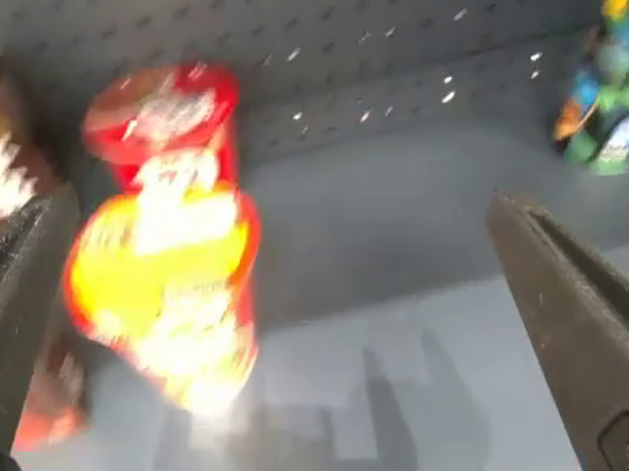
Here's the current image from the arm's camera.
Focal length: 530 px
Operator: The point at (143, 16) and the point at (591, 153): which of them is farther from the lens?
Robot: The point at (591, 153)
Operator: Depth to the point at (180, 61), please.
Robot: 36.7 centimeters
Operator: Where along the depth axis is the point at (526, 266), counting from the camera?
Robot: 11.6 centimeters
Operator: depth from camera for the point at (61, 352)
Robot: 28.1 centimeters
Operator: Tell me how far into the scene the point at (309, 288) sits, measured from the camera.
Robot: 35.9 centimeters
Operator: the depth at the point at (73, 317)?
Robot: 34.2 centimeters
Operator: How far is it from the point at (61, 352) over to the point at (180, 61)?
Robot: 21.4 centimeters
